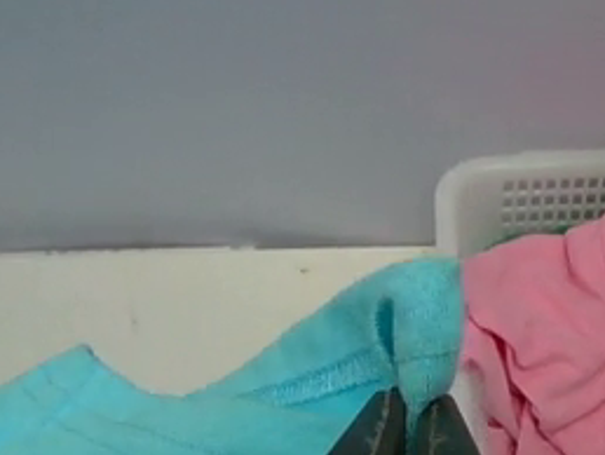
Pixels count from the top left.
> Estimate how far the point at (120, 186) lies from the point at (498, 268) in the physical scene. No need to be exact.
Looks like 29 cm.
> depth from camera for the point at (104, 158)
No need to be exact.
It's roughly 69 cm from the lens.
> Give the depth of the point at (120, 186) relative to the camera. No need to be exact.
I'd say 71 cm.
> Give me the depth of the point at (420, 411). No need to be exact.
The depth is 13 cm.
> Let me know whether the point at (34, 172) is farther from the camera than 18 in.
yes
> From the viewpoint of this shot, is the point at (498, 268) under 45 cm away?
no
